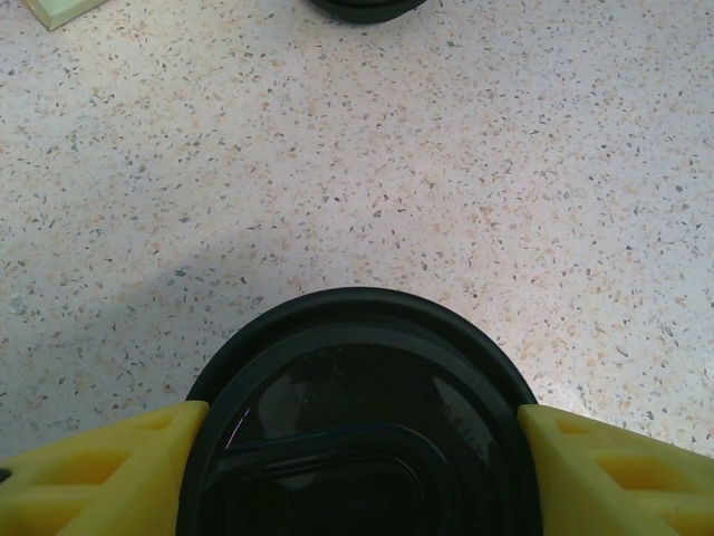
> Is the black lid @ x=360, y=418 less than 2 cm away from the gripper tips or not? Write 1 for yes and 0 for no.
1
